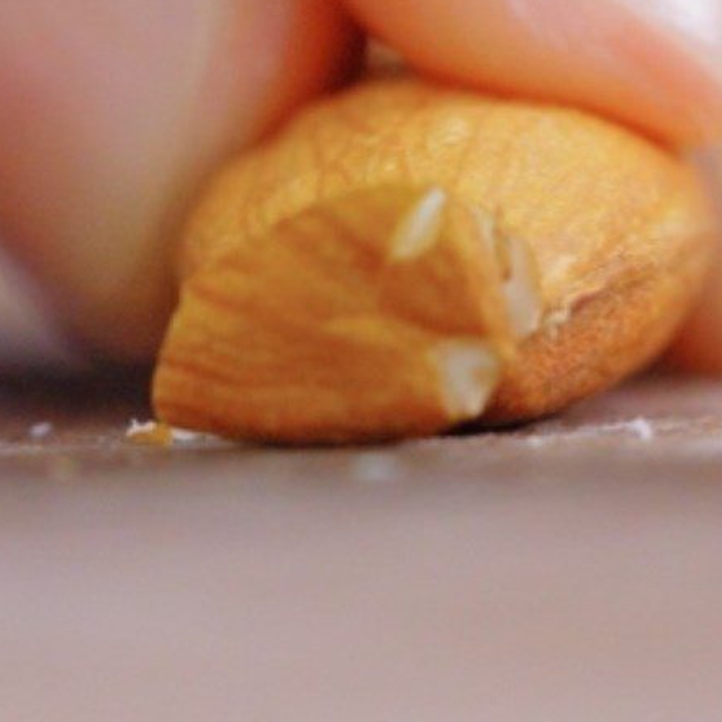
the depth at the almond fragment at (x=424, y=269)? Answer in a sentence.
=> The almond fragment at (x=424, y=269) sits about 6.5 cm away.
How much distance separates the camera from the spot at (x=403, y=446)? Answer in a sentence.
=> The depth is 6.8 cm.
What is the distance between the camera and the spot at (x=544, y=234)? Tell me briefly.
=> Somewhere near 6.6 cm.
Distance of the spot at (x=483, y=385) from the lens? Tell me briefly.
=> Depth: 6.7 cm.
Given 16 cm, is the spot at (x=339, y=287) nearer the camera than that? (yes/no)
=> yes
